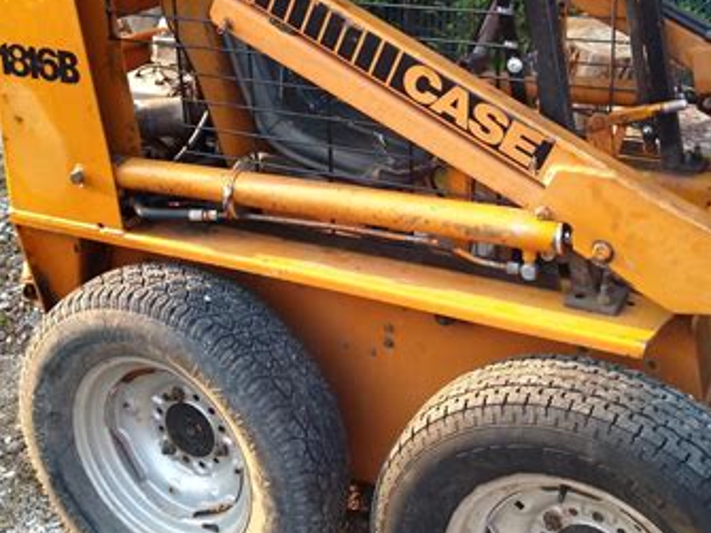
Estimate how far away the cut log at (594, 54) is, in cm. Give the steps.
Opposite edges: (599, 19), (599, 86)
Real size ~ 20.9 cm
Size in pixels = 86 - 19 = 67 px
Focal length ~ 1140 px
Distance from the camera = focal length * real size / size in pixels = 1140 * 20.9 / 67 = 355.6 cm
